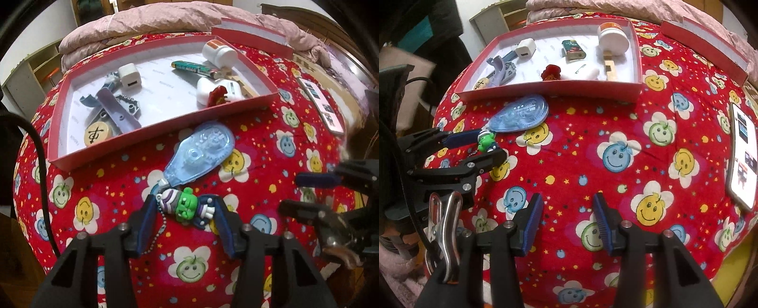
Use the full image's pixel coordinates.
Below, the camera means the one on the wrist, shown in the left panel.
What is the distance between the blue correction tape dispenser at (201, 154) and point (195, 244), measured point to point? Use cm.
It's about 8.1cm.
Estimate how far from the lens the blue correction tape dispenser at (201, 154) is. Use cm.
About 13.0cm from the camera.
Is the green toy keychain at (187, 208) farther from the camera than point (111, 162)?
nope
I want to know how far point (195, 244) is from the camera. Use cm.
I'd say 11.1cm.
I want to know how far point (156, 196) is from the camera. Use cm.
I'd estimate 11.7cm.
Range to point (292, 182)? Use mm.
Its depth is about 134mm.
